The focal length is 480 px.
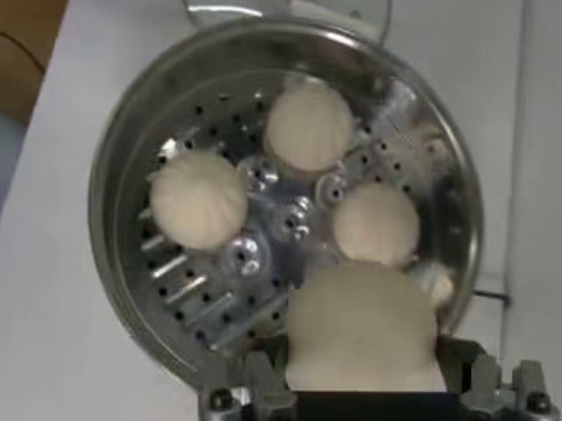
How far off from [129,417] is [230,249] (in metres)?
0.228

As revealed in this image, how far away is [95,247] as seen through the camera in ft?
1.066

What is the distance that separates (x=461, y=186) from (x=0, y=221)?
456mm

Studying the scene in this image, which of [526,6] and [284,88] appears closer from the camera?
[284,88]

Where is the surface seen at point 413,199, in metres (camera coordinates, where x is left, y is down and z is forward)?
(-0.124, -0.010, 0.437)

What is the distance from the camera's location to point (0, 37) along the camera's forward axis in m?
1.330

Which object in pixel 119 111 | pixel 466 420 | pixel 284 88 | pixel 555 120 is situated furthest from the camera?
pixel 555 120

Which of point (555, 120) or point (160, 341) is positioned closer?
point (160, 341)

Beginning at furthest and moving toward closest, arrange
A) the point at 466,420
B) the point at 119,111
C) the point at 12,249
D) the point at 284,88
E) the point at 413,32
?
1. the point at 413,32
2. the point at 12,249
3. the point at 284,88
4. the point at 119,111
5. the point at 466,420

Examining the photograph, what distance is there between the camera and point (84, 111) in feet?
1.845

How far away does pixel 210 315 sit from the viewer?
0.395 metres

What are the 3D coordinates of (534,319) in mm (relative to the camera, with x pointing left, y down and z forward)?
(-312, 133, 548)

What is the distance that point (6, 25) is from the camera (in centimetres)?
133.9

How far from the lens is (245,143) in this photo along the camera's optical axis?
0.430 m

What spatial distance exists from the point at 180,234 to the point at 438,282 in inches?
8.43

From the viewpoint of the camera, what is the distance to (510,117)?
0.660m

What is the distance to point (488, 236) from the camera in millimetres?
613

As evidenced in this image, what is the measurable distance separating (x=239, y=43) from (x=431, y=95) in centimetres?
16.0

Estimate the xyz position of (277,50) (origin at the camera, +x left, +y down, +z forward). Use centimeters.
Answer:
(0.1, -13.5, 41.5)

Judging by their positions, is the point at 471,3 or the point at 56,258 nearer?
the point at 56,258

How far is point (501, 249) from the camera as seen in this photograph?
61.3cm

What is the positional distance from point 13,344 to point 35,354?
2.3cm

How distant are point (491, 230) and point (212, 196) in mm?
418
